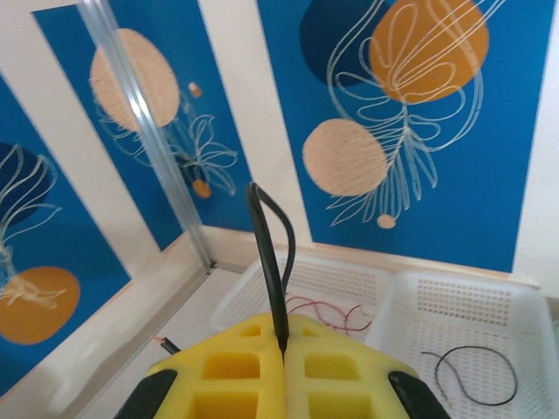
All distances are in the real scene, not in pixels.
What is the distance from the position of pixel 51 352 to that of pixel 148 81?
0.650 m

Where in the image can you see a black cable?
[266,262]

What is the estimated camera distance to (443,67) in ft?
1.639

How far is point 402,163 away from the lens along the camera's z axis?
0.617 metres

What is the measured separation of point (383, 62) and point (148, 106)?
23.17 inches

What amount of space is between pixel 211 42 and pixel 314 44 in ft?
0.718

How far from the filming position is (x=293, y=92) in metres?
0.645

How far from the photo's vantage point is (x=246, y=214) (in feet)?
3.003

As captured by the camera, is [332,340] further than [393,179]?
No

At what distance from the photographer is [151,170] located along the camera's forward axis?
91.9 centimetres

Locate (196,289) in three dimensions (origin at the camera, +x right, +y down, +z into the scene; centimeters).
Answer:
(-24.0, 23.5, 100.9)

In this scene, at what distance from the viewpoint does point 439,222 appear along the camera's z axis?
0.647 m

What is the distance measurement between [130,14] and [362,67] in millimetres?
520

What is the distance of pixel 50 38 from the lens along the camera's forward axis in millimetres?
685

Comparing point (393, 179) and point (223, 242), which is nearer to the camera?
point (393, 179)

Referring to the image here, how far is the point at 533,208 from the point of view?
0.547 meters

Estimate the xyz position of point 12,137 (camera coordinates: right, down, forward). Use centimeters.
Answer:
(-50.8, -13.8, 65.1)

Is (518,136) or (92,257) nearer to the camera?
(518,136)
